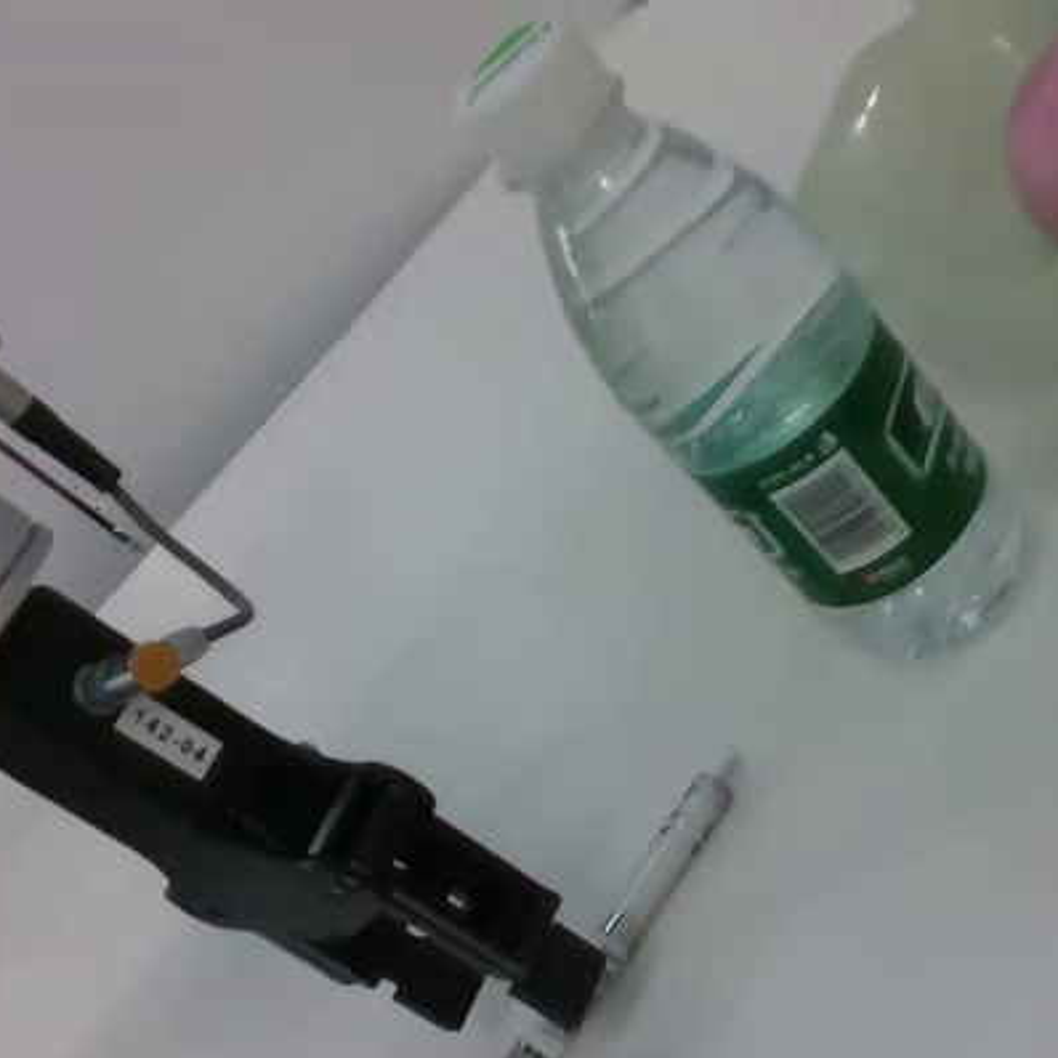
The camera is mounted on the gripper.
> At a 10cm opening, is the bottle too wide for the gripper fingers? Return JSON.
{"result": false}
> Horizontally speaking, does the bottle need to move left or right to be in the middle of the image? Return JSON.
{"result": "left"}
